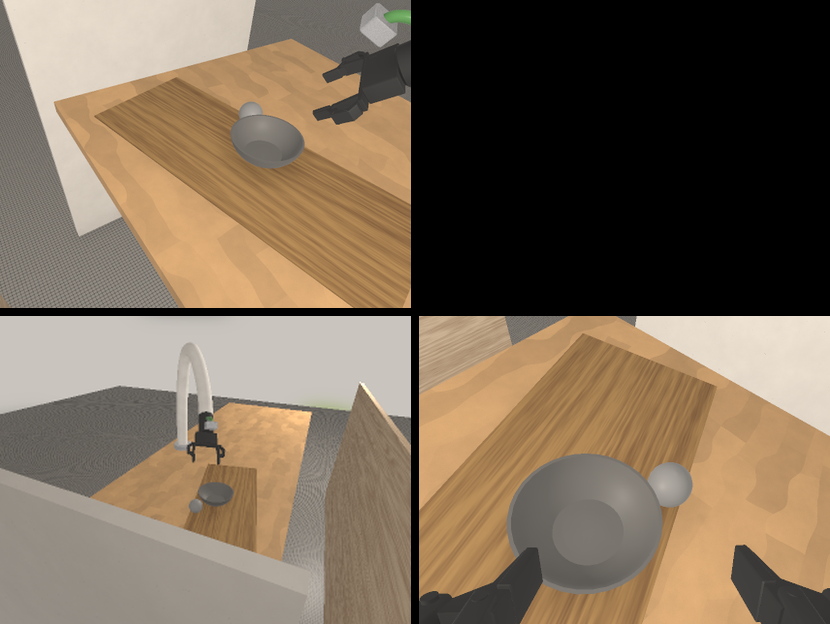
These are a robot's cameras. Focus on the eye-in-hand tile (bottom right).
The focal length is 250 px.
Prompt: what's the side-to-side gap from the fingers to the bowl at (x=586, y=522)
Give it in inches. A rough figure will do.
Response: left: 2 inches

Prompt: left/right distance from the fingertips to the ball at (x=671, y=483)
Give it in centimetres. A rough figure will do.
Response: right: 3 centimetres

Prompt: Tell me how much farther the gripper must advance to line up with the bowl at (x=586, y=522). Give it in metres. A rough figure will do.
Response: 0.13 metres

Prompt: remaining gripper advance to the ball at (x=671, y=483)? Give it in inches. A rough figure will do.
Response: 5 inches

